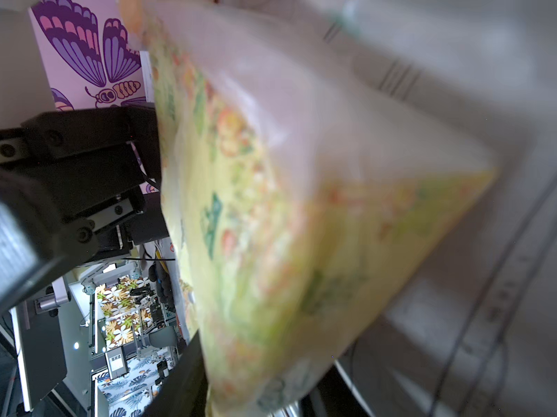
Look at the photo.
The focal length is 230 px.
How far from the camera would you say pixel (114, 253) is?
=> About 25.6 cm.
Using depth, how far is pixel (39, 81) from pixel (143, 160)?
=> About 5.5 cm.
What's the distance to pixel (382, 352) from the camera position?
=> About 7.8 cm.
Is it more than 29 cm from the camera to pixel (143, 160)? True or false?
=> False.
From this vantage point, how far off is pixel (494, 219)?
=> About 4.9 cm.
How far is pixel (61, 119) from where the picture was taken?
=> About 9.5 cm.
